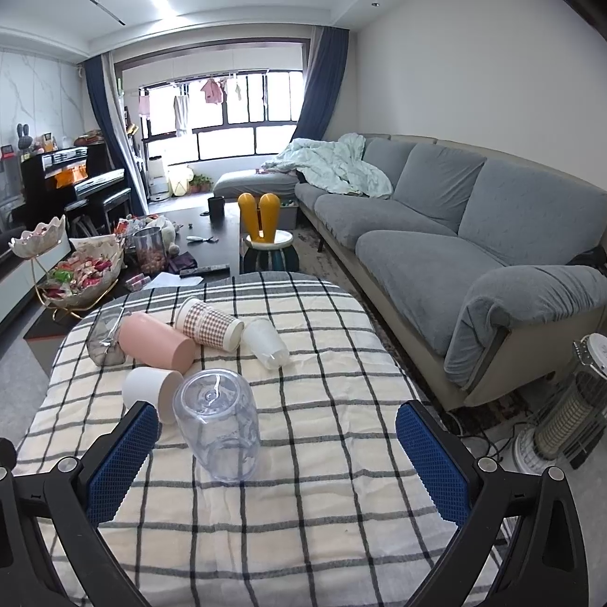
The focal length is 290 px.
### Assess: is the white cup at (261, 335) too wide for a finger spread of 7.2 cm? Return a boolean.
False

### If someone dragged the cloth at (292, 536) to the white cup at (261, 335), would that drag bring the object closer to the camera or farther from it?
farther

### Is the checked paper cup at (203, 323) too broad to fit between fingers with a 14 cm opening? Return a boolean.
False

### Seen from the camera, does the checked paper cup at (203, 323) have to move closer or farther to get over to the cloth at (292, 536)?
closer

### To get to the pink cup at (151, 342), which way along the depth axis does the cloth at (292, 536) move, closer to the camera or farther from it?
farther

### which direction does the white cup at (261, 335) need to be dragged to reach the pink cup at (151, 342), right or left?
left

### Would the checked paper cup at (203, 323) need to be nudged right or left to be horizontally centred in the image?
right

